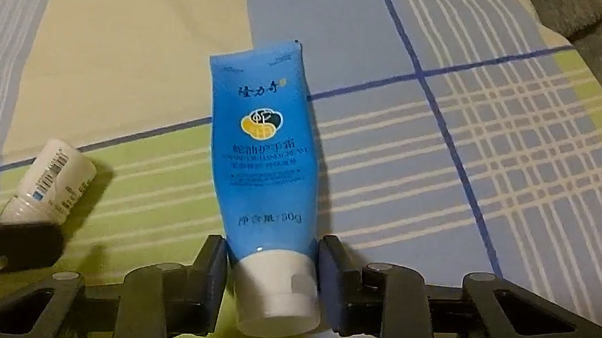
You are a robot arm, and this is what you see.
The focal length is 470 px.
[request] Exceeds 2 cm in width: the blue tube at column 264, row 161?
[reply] yes
